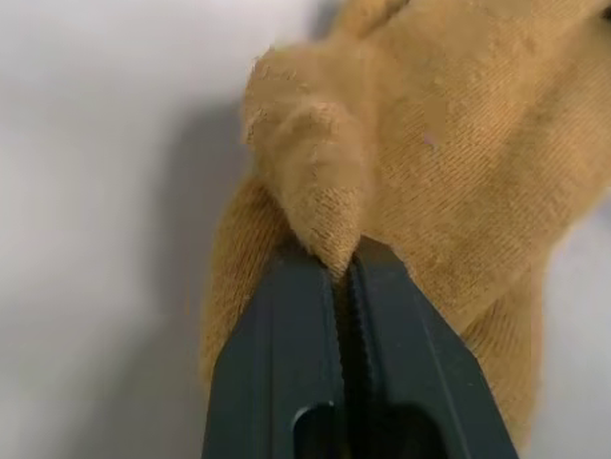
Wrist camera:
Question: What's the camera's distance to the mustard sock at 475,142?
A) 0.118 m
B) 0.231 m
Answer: A) 0.118 m

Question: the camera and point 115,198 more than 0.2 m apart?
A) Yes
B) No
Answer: B) No

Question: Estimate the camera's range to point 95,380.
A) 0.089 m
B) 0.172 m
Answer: A) 0.089 m

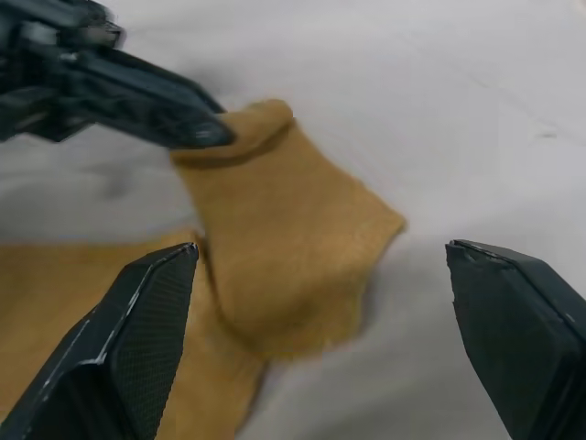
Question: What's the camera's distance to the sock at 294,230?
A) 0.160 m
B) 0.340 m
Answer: A) 0.160 m

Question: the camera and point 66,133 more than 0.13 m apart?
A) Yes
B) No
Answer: A) Yes

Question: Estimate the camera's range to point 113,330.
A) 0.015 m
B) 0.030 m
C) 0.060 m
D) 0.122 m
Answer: C) 0.060 m

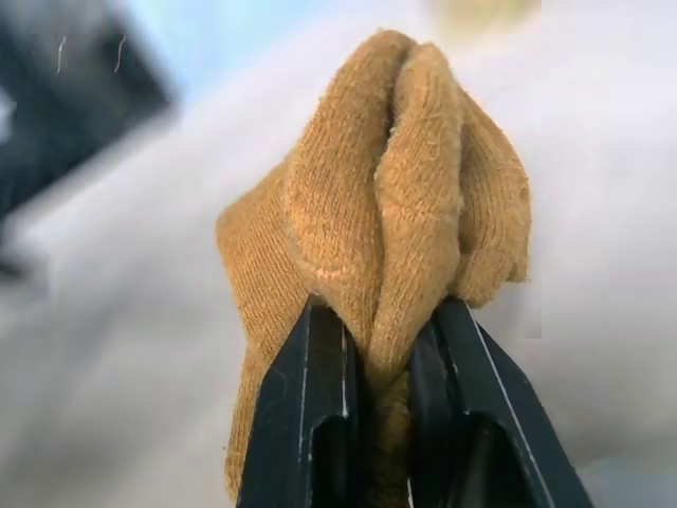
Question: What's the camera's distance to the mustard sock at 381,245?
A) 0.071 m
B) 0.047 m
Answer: A) 0.071 m

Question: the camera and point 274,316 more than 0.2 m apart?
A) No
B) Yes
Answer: A) No

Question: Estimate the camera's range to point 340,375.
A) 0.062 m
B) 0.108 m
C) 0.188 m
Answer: A) 0.062 m

